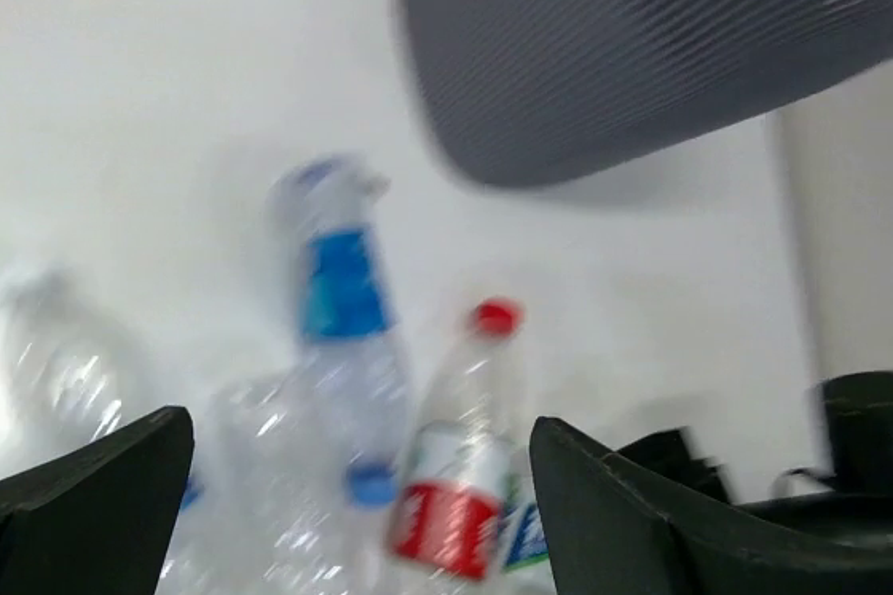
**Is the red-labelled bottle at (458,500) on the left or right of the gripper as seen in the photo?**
right

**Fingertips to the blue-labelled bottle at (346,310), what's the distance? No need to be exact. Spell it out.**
two hundred seventeen millimetres

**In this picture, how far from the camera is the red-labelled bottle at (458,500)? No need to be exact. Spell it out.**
three hundred ninety-one millimetres

